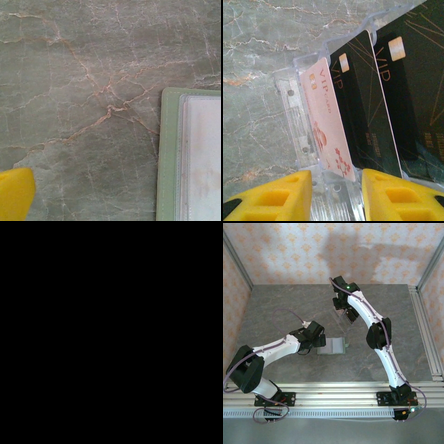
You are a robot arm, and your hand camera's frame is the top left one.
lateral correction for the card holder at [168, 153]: right
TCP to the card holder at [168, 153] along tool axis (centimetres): 5.4
